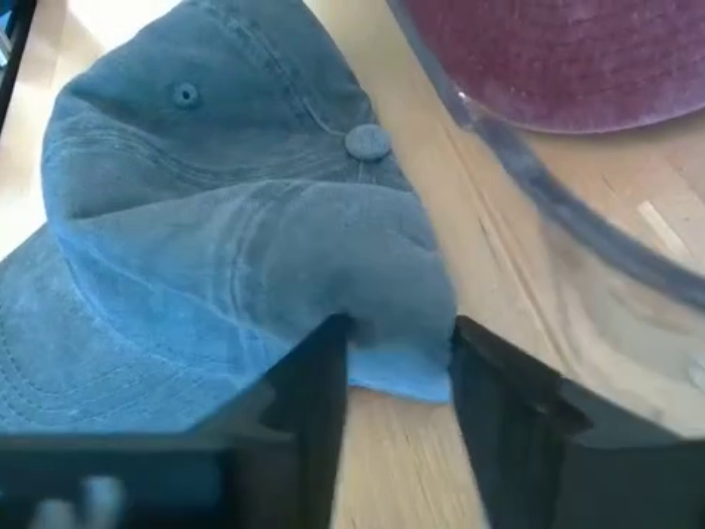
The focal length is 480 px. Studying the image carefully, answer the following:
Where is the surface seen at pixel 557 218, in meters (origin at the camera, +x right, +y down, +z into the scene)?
(0.065, -0.015, 0.150)

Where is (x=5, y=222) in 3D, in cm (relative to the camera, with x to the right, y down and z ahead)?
(-20.4, -2.5, 28.1)

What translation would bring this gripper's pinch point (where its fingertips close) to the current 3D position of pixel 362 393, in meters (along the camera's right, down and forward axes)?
(-0.009, 0.022, 0.040)

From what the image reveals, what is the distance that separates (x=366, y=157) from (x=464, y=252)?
0.182 feet

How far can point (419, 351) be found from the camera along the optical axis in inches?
4.66

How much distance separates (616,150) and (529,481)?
0.408 ft

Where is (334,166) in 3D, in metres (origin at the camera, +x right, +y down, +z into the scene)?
(-0.007, -0.038, 0.186)

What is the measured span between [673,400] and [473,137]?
108mm

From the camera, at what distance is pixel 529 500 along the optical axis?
0.221 ft

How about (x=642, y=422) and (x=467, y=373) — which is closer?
(x=642, y=422)

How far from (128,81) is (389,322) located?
136mm

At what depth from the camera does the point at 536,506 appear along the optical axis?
0.215 feet

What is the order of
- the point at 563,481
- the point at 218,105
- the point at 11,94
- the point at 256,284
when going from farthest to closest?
1. the point at 11,94
2. the point at 218,105
3. the point at 256,284
4. the point at 563,481

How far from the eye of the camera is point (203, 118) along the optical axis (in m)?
0.185

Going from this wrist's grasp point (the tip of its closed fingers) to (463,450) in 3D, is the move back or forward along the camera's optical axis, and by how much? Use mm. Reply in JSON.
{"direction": "forward", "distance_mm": 22}

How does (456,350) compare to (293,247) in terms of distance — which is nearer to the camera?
(456,350)

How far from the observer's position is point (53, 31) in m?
0.399

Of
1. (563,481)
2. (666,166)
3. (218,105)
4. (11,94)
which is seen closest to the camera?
(563,481)

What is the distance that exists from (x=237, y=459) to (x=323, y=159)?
0.161 metres

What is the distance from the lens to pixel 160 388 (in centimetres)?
16.1

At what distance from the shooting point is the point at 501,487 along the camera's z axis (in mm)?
77

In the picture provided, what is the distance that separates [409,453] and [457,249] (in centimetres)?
6.6

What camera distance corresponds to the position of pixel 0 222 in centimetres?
28.2

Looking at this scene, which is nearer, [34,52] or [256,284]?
[256,284]

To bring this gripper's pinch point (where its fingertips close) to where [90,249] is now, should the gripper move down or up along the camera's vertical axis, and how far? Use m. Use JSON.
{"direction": "up", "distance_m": 0.022}

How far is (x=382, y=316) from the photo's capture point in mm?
118

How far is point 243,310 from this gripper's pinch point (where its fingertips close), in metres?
0.043
